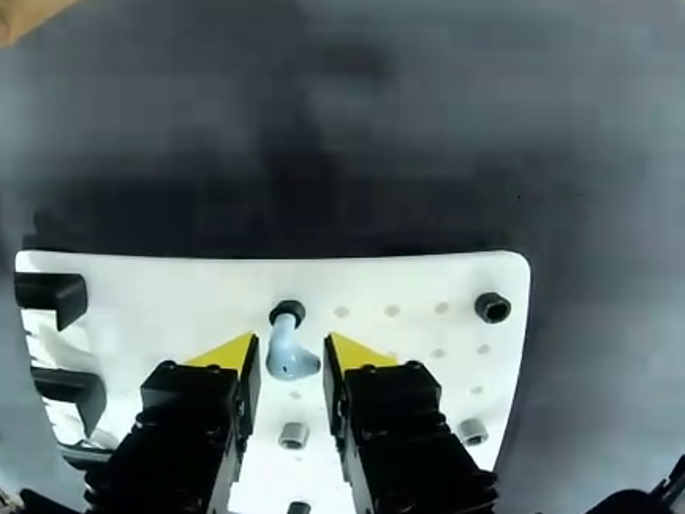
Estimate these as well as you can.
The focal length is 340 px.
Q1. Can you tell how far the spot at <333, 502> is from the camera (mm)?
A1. It's roughly 147 mm from the lens.

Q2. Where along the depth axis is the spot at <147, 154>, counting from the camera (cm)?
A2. The depth is 13.8 cm.

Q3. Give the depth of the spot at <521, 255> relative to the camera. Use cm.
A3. It's about 13.1 cm away.

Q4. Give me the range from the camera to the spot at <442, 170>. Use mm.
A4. Around 129 mm.

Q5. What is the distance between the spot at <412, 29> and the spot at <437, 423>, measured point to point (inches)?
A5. Just about 5.9 in.

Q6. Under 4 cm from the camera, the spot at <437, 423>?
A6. No.

